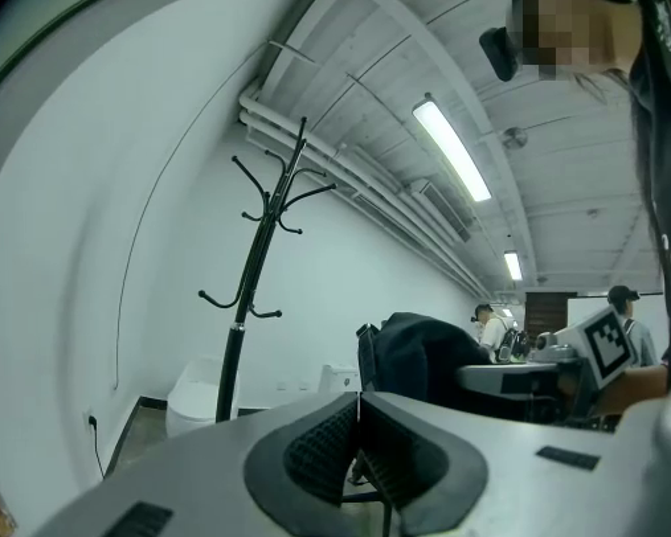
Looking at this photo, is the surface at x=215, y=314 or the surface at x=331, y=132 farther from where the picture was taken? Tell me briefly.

My answer is the surface at x=331, y=132.

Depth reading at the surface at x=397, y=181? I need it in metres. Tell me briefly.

2.29 meters or so.

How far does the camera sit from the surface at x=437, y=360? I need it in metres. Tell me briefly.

It's 0.18 meters away.

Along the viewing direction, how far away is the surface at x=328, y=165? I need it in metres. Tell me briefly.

Close to 1.94 meters.

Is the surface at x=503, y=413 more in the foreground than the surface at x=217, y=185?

yes

